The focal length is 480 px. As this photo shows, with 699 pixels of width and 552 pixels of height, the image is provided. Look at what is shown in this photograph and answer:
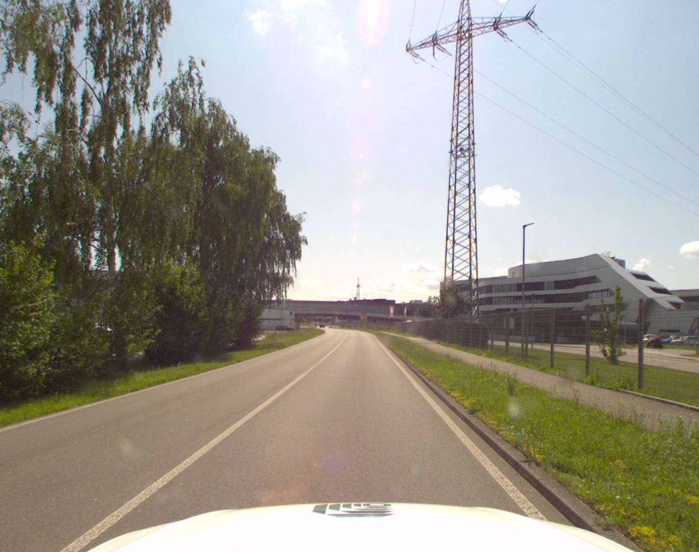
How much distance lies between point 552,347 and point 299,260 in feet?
95.5

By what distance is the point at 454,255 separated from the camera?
61.9m

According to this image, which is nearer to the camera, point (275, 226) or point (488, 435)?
point (488, 435)

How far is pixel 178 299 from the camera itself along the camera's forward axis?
19204 millimetres

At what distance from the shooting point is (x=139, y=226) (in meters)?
16.9

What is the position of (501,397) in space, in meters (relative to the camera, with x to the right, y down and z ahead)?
(2.64, 2.11, 8.27)

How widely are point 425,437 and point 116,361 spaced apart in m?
12.4

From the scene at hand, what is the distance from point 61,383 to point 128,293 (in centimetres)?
434

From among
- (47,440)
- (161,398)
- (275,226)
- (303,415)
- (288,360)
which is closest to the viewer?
(47,440)

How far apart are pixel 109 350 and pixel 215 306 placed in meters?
8.37

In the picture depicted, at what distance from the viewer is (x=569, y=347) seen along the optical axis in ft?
45.4

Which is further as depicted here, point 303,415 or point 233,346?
point 233,346

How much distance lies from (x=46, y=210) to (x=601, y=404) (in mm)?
13612

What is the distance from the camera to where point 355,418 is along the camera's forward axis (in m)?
7.59

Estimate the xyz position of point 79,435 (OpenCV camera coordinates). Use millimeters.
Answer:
(-3782, 2213, 6518)

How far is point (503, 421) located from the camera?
647 cm

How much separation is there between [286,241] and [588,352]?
28565mm

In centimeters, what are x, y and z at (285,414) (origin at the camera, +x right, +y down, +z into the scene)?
(-109, 231, 794)

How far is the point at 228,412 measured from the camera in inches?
325

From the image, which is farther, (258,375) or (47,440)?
(258,375)

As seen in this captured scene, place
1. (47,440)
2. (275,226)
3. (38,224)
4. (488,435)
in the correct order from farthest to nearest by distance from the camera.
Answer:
(275,226) → (38,224) → (47,440) → (488,435)

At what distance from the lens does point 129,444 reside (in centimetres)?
604

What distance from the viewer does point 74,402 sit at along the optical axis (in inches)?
361
